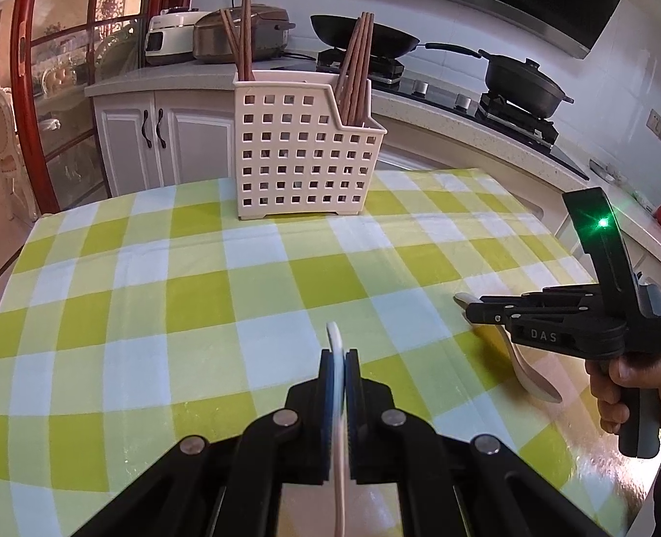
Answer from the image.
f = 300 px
Query: Which is nearer to us in this shot, point (x=436, y=191) or point (x=112, y=312)?
Result: Point (x=112, y=312).
Query: Which is nearer to us in this shot, point (x=191, y=417) or point (x=295, y=169)?
Result: Point (x=191, y=417).
Query: Which is nearer to us in this shot, point (x=363, y=149) or point (x=277, y=36)?
Result: Point (x=363, y=149).
Query: how far away is point (x=515, y=213) from the camera in this shot
Result: 0.448 metres.
Query: Judging from the image, how far is point (x=295, y=169) from point (x=277, y=36)?
Result: 0.855 metres.
